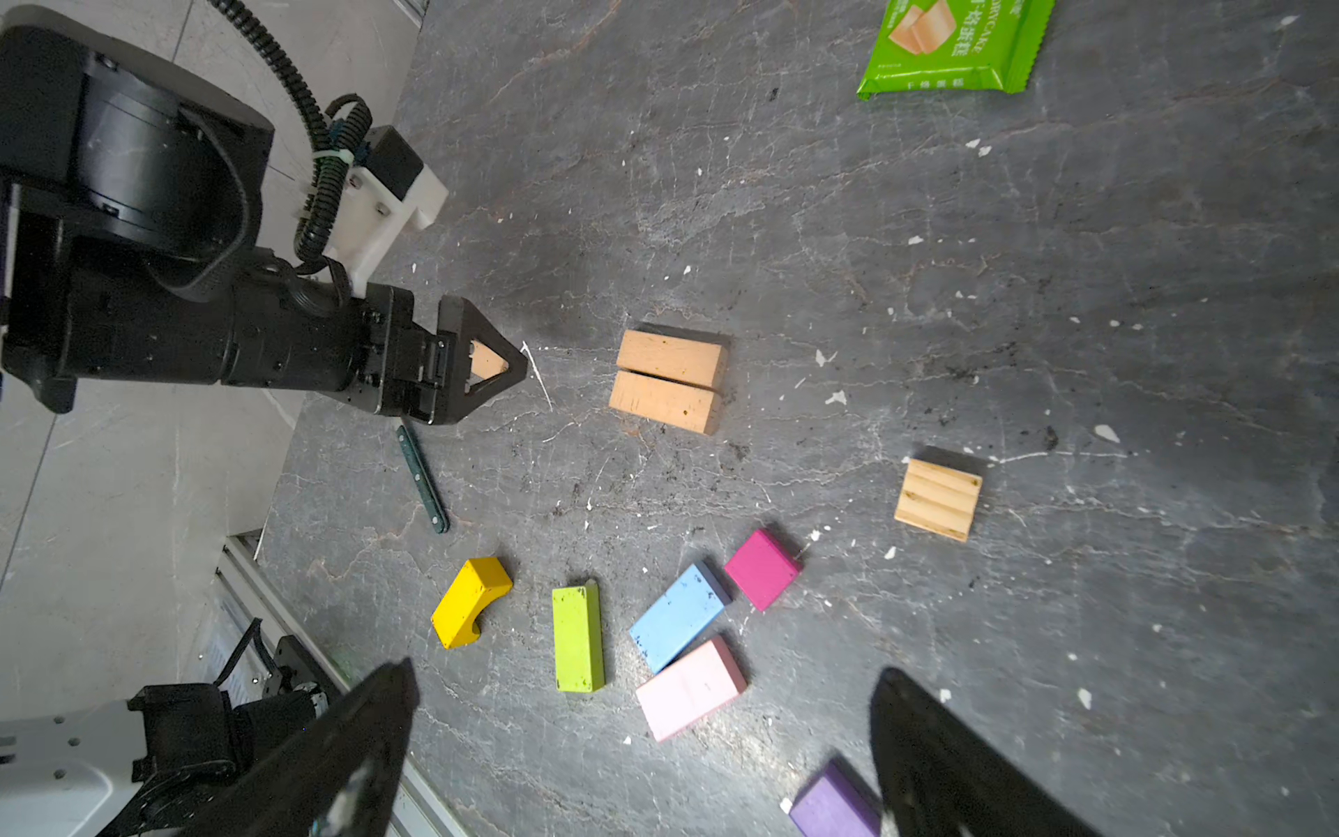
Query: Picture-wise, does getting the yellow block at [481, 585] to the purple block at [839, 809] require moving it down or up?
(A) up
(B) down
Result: B
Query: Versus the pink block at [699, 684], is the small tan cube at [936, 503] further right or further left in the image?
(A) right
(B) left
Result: A
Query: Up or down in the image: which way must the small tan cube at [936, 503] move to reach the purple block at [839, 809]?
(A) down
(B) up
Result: A
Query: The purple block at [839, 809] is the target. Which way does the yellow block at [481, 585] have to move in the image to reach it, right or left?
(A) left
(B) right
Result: B
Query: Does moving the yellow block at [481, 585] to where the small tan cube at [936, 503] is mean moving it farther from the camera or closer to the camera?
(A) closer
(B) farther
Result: A
